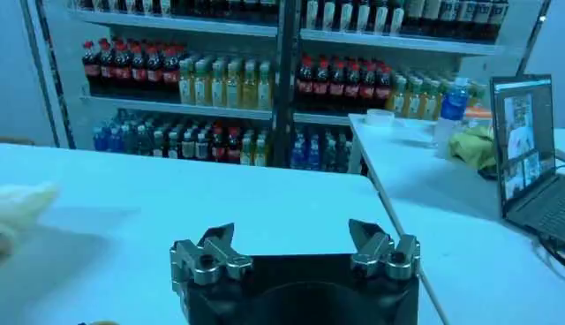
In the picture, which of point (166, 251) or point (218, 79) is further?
point (218, 79)

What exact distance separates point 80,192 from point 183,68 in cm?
93.9

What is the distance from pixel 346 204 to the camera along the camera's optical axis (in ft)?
1.61

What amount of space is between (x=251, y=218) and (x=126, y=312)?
20.2 centimetres

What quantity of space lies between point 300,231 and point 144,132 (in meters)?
1.28

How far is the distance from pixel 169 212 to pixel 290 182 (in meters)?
0.22

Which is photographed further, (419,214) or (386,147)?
(386,147)

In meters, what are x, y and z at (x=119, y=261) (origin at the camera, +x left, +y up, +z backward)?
(0.216, -0.121, -0.376)

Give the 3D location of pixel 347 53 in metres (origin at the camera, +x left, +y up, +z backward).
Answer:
(-0.289, 0.540, -1.375)

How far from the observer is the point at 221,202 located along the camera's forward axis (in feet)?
1.62

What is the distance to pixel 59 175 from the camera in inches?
22.87

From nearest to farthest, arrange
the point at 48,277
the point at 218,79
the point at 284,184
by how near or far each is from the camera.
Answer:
the point at 48,277 → the point at 284,184 → the point at 218,79

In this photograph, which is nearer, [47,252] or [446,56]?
[47,252]

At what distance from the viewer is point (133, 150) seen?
1.46 metres

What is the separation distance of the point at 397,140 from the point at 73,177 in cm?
73.3

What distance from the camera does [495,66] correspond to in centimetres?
139.2

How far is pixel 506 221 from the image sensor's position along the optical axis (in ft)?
1.49

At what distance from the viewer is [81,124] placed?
4.882ft

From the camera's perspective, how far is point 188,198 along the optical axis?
50.6 cm

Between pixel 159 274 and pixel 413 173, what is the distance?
49.0 centimetres

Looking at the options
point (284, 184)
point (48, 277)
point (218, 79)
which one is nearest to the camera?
point (48, 277)

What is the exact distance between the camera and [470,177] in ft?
1.89

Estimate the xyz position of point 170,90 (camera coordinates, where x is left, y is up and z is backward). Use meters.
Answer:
(0.551, 0.371, -1.392)
